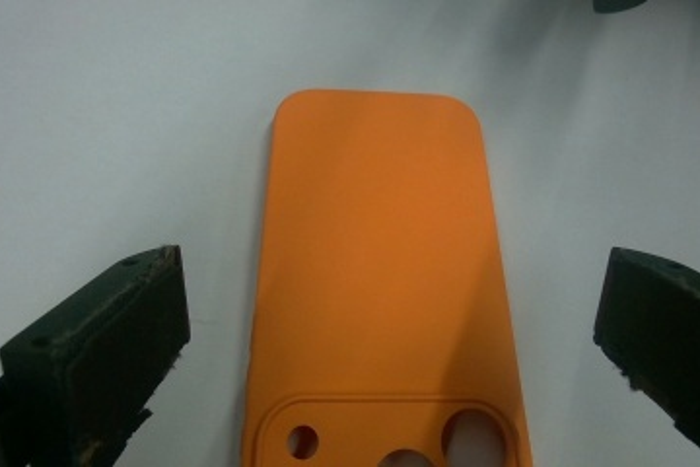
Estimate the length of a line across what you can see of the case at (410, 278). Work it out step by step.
Physical span ≈ 7.3 cm
Edges: (259, 278), (502, 278)
Span in the image = 502 - 259 = 243 px
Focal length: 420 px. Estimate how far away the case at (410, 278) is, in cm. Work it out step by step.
Depth = focal length · physical span / span in the image = 420 · 7.3 / 243 = 12.6 cm
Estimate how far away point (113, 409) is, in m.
0.064
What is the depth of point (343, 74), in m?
0.175
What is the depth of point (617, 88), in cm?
18.2
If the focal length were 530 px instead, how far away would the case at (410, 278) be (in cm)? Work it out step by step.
Depth = focal length · physical span / span in the image = 530 · 7.3 / 243 = 15.9 cm
